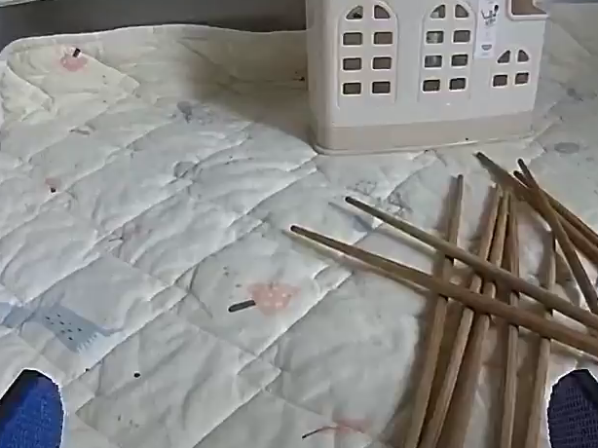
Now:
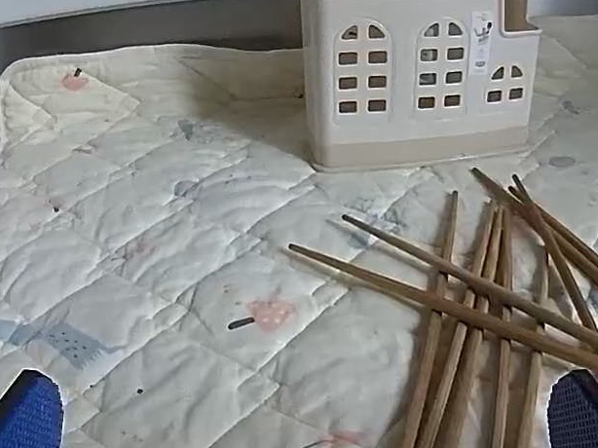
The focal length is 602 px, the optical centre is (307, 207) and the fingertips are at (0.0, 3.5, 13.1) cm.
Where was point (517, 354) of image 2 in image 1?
[525, 340]
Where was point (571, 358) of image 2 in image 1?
[579, 345]
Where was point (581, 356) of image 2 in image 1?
[590, 343]
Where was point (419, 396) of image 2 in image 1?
[425, 383]
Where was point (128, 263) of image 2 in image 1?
[125, 244]
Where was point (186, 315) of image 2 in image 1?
[185, 297]
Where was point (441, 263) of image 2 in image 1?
[447, 247]
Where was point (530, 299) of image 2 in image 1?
[537, 285]
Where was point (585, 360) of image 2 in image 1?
[594, 347]
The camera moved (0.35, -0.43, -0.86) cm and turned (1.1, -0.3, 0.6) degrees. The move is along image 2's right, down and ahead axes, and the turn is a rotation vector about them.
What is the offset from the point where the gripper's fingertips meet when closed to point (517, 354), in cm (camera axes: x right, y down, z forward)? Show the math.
In image 1: (525, 340)
Lens distortion: large, but it mostly cancels out here
With the camera's turn undone = (525, 340) rotated by (-1.1, 0.3, -0.6) degrees = (531, 350)
Disparity in x = 531 − 517 = 14 px
Pixels from centre = 531 − 307 = 224 px
Depth = (focal length × move right − pixels from centre × move ahead) ÷ disparity = (602 × 0.35 − 224 × (-0.86)) ÷ 14 = (210.7 − (-192.64)) ÷ 14 = 403.34 ÷ 14 = 28.8 cm
Right of the camera ≈ 10.8 cm
Down from the camera ≈ 7.5 cm
Offset = (right, down, depth) − fingertips = (10.8, 7.5, 28.8) − (0.0, 3.5, 13.1) = (10.8, 4.0, 15.7) cm
Between the fingers? no
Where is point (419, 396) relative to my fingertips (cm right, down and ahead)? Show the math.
In image 1: (425, 383)
Lens distortion: small
With the camera's turn undone = (425, 383) rotated by (-1.1, 0.3, -0.6) degrees = (431, 395)
Disparity in x = 431 − 419 = 12 px
Pixels from centre = 431 − 307 = 124 px
Depth = (focal length × move right − pixels from centre × move ahead) ÷ disparity = (602 × 0.35 − 124 × (-0.86)) ÷ 12 = (210.7 − (-106.64)) ÷ 12 = 317.34 ÷ 12 = 26.4 cm
Right of the camera ≈ 5.2 cm
Down from the camera ≈ 8.7 cm
Offset = (right, down, depth) − fingertips = (5.2, 8.7, 26.4) − (0.0, 3.5, 13.1) = (5.2, 5.2, 13.3) cm
Between the fingers? no
